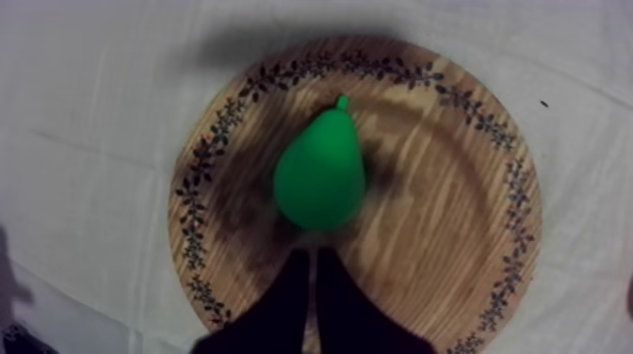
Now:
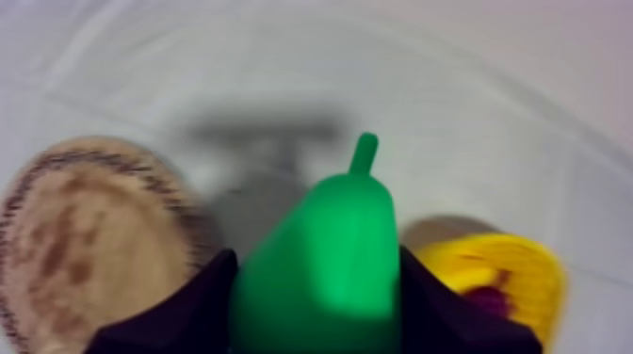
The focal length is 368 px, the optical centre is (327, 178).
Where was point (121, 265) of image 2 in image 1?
[410, 214]
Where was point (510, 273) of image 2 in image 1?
out of view
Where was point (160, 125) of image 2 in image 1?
[442, 25]
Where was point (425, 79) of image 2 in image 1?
out of view
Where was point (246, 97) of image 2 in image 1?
out of view
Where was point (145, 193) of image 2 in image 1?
[442, 114]
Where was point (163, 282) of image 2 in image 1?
[469, 227]
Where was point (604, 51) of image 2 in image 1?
out of view
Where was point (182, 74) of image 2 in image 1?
out of view
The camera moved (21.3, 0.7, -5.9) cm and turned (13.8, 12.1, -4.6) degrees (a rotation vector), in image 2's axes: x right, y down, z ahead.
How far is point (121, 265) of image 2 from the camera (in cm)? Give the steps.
Match in image 1: (410, 214)
Lens distortion: too large to triangulate
Estimated depth: about 32.9 cm
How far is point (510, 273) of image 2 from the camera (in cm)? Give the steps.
Match in image 1: out of view, so can't triangulate
Estimated depth: about 36.2 cm
